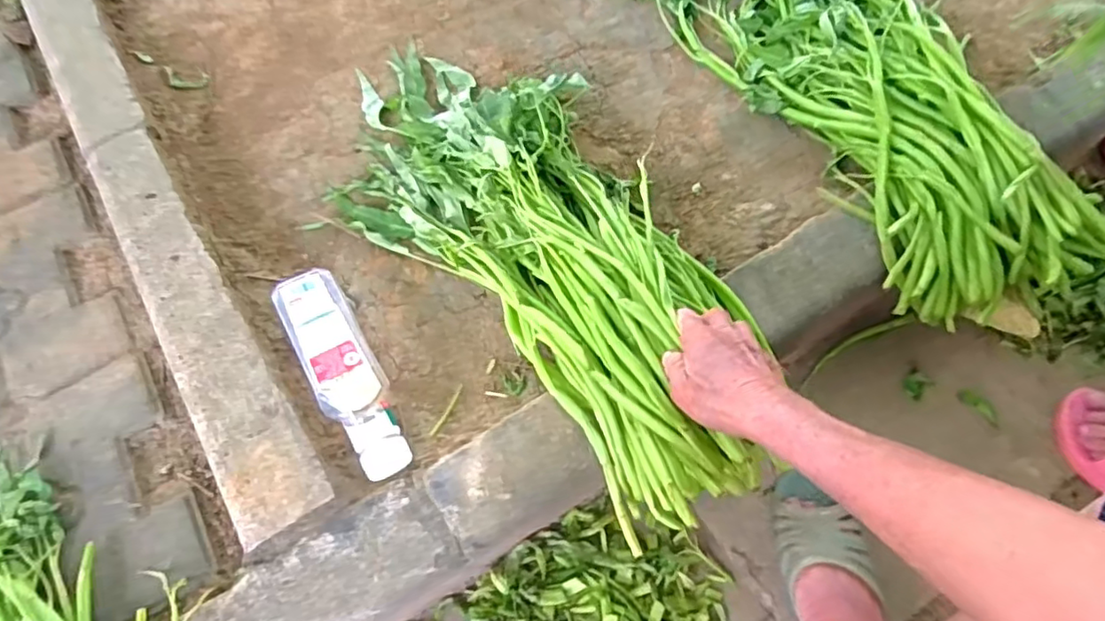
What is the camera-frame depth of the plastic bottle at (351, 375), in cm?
55.5
